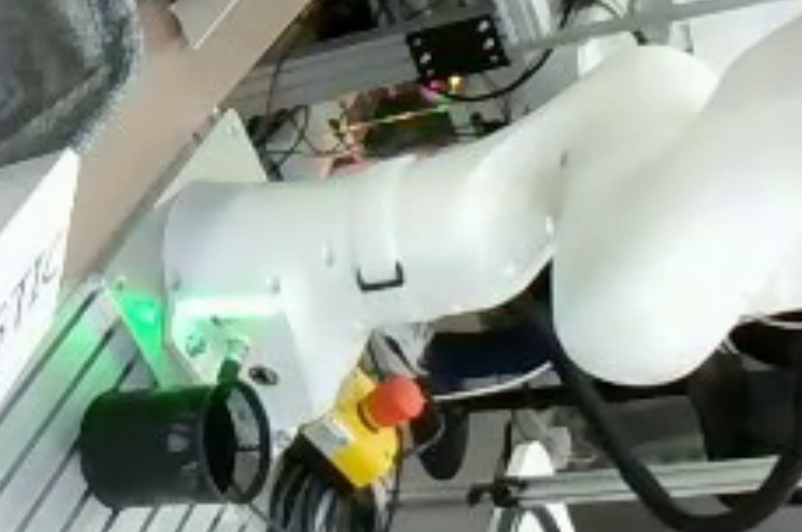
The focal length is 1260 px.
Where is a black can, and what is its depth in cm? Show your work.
Position in the image: (152, 446)
Edges: (78, 446), (267, 439)
Size in pixels = sqrt((267 - 78)**2 + (446 - 439)**2) = 189 px
Real size ~ 13.0 cm
Distance = focal length * real size / size in pixels = 1260 * 13.0 / 189 = 86.7 cm
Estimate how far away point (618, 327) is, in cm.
71.8
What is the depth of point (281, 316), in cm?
86.3
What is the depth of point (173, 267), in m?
0.886
